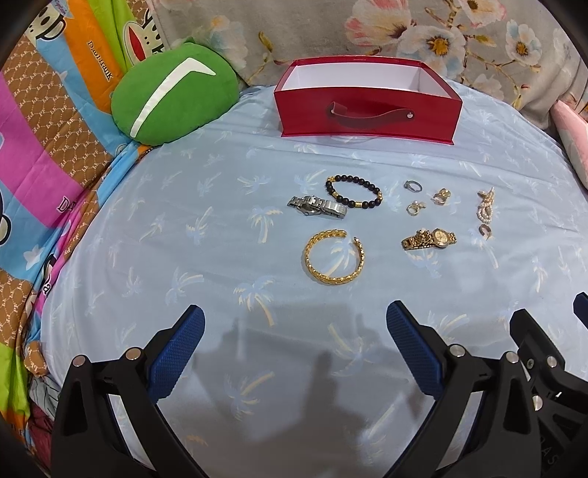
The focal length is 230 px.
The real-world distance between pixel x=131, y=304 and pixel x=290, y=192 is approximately 0.246 m.
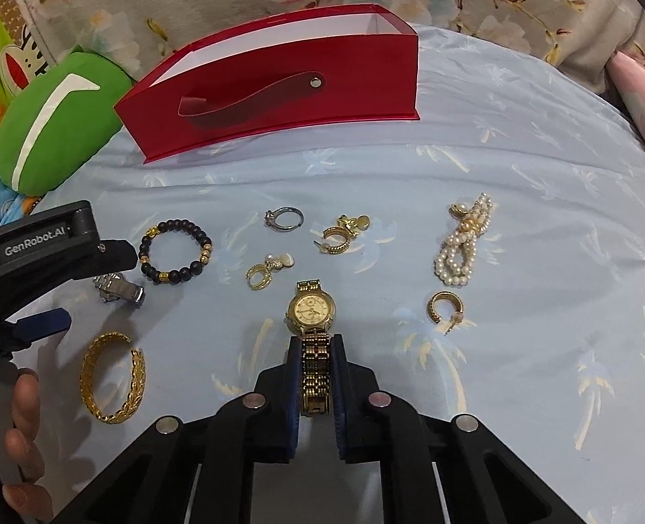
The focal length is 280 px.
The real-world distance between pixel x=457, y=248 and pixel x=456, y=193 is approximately 0.050 m.
